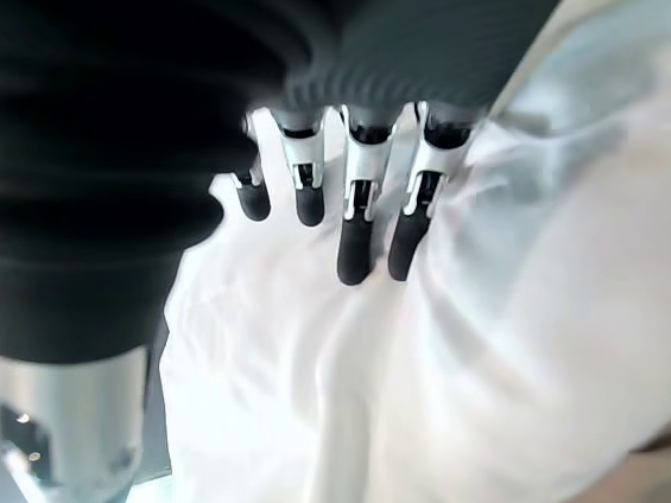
1. Which is nearest the camera out of point 590,58 and point 229,109?
point 229,109
2. Range to point 603,376, in centimeters?
~11.4 cm
3. Q: distance between point 402,58 and point 36,223, in centimeters?
~7.3 cm
4. I'm checking: point 571,295 further than 27 cm from the camera?
no
5. I need the actual distance from point 662,476 to point 571,295, not the on-screen one. (Unit: centimeters)
~5.4 cm
6. What distance is point 402,58 from the camera at, in centimeters?
~8.2 cm
7. Along the viewing direction, how far away is point 36,223, in centimeters?
~5.0 cm
